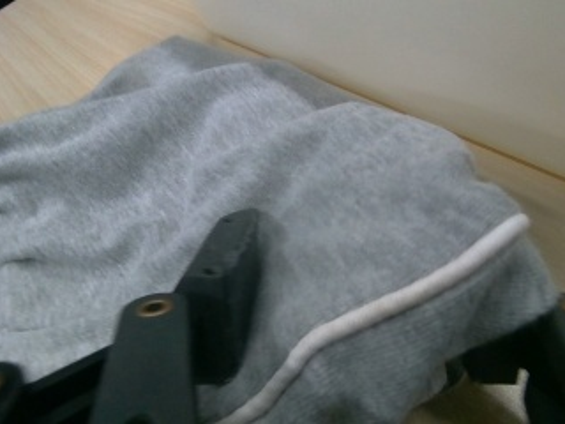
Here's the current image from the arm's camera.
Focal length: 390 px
deeper of pixel (x=442, y=124) and pixel (x=410, y=30) = pixel (x=442, y=124)
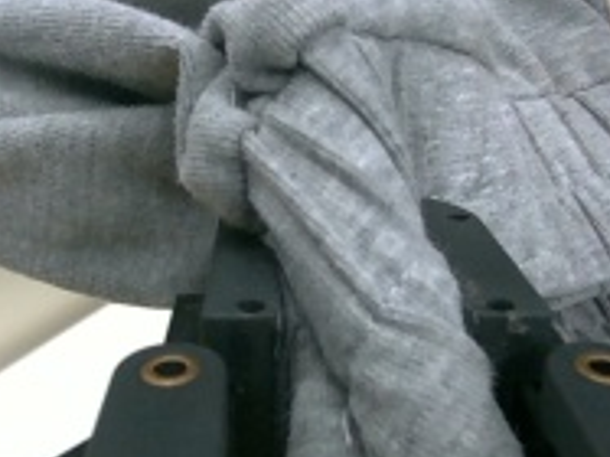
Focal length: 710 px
deeper of pixel (x=63, y=252) and pixel (x=490, y=256) = pixel (x=63, y=252)
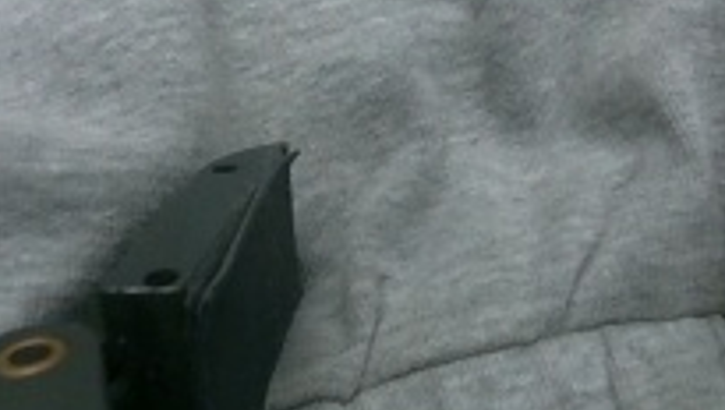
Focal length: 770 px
deeper of pixel (x=210, y=302) and pixel (x=457, y=153) = pixel (x=457, y=153)
